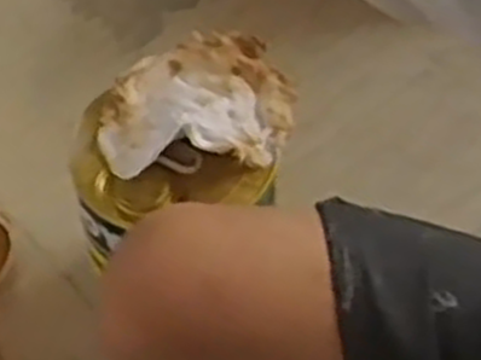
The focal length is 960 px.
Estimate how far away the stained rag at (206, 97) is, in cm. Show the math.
Opposite edges: (101, 117), (293, 117)
Real size ≈ 15.3 cm
Size in the image = 293 − 101 = 192 px
Distance = focal length × real size / size in the image = 960 × 15.3 / 192 = 76.5 cm
